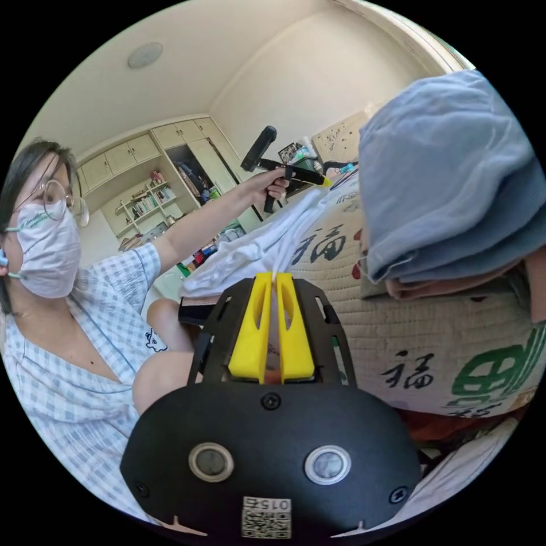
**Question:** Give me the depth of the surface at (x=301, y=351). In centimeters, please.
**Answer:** 6.5 cm.

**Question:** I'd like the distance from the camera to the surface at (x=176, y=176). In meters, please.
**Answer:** Roughly 2.052 m.

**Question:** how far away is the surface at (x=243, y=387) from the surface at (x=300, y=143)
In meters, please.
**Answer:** approx 2.750 m

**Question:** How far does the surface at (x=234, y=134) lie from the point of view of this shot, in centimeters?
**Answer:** Looks like 240.4 cm.

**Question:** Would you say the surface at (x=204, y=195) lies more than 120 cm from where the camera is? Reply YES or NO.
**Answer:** YES

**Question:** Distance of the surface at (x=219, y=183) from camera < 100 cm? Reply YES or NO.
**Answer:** NO

